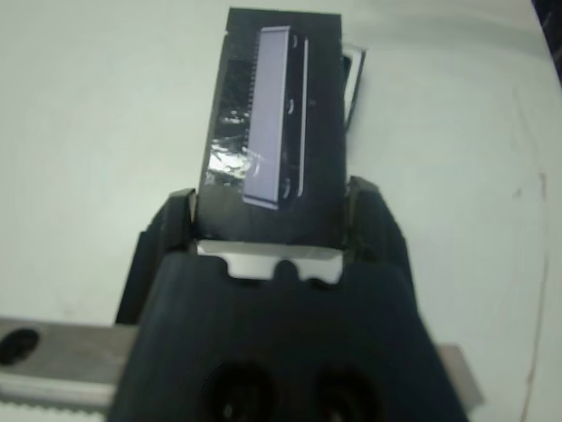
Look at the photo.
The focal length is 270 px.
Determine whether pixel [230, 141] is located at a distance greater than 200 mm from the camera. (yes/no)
No
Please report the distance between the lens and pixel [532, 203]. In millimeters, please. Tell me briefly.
Along the camera's viewing axis, pixel [532, 203] is 206 mm out.
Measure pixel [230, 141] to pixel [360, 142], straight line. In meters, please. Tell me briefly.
From pixel [230, 141] to pixel [360, 142] it is 0.154 m.
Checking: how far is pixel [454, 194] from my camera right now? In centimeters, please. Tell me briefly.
From where the picture was taken, pixel [454, 194] is about 20.7 cm away.
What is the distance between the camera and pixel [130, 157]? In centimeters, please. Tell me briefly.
The distance between the lens and pixel [130, 157] is 20.3 cm.
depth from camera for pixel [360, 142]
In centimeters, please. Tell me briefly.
The distance from the camera to pixel [360, 142] is 22.8 cm.
